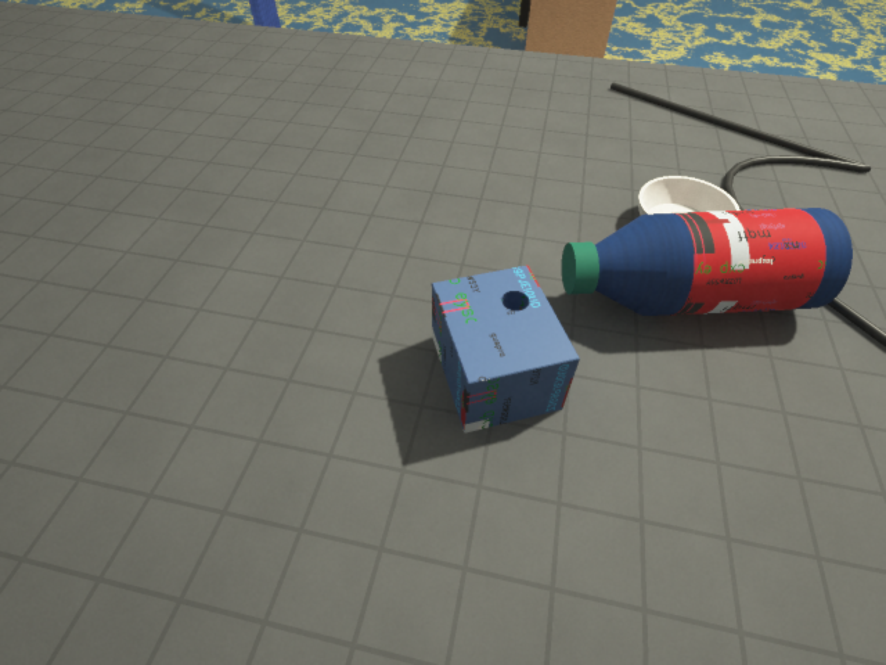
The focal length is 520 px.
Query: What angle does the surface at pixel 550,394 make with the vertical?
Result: 0 deg.
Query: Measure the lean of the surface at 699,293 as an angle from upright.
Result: 10 deg.
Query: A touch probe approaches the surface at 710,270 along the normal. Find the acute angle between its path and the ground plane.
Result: 36 deg.
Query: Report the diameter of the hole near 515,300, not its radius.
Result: 1.4 centimeters.
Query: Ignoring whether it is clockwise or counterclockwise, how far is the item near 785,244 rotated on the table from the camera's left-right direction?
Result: 4 deg.
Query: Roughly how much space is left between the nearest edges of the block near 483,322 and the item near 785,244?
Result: 2.6 centimeters.
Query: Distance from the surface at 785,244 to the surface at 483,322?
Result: 17.1 centimeters.
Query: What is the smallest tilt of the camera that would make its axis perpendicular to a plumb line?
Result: 50 deg.
